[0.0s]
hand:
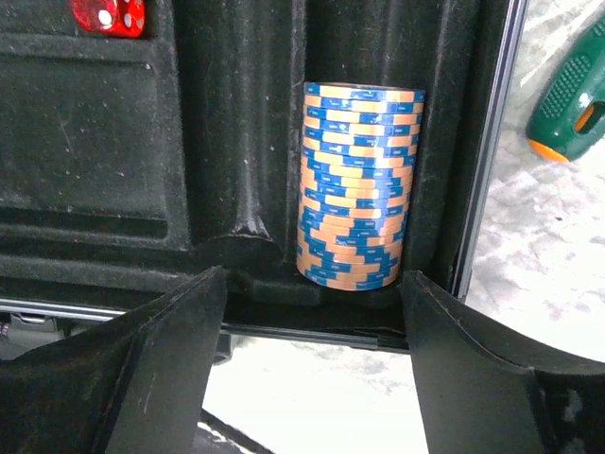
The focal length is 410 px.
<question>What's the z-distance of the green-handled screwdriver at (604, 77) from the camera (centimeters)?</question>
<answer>12.3 cm</answer>
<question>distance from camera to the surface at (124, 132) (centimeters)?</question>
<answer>17.4 cm</answer>
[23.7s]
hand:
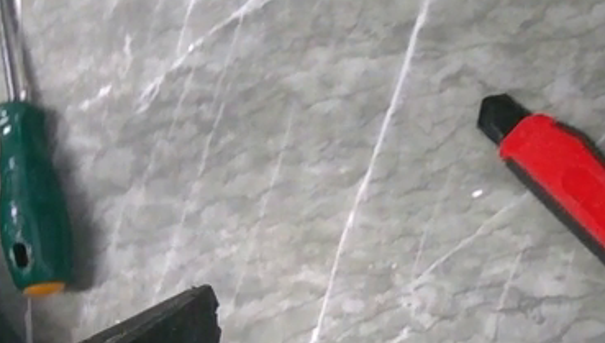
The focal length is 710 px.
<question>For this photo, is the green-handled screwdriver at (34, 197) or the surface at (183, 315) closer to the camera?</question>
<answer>The surface at (183, 315)</answer>
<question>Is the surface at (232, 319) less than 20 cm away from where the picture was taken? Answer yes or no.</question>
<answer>No</answer>
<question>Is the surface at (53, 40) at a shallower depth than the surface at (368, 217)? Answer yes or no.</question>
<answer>No</answer>
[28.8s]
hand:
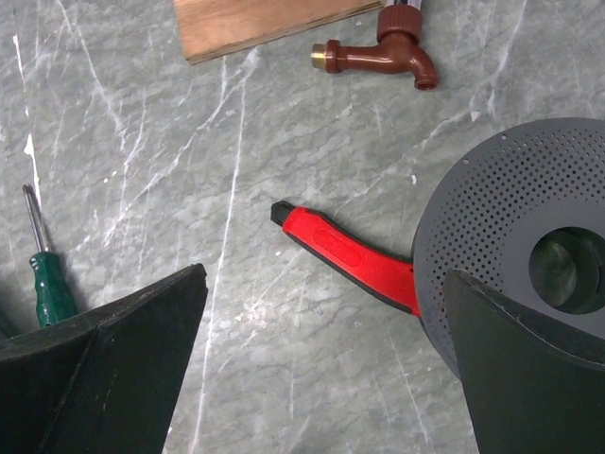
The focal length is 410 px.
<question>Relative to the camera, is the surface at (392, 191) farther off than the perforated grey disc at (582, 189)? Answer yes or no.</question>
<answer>Yes</answer>
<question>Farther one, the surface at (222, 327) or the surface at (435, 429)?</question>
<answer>The surface at (222, 327)</answer>
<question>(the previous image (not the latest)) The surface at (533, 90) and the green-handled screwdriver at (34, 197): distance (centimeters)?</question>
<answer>22.4 cm</answer>
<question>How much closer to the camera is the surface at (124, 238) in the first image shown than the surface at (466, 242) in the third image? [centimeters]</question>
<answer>8.4 cm</answer>
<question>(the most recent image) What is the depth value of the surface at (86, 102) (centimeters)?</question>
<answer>41.2 cm</answer>
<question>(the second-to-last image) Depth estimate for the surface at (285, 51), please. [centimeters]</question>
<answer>33.7 cm</answer>
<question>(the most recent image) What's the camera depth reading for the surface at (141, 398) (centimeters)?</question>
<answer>10.7 cm</answer>
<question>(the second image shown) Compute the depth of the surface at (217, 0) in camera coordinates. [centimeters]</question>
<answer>34.9 cm</answer>
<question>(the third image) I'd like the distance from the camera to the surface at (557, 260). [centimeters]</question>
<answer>30.2 cm</answer>
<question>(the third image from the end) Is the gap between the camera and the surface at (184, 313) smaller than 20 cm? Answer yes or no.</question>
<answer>Yes</answer>
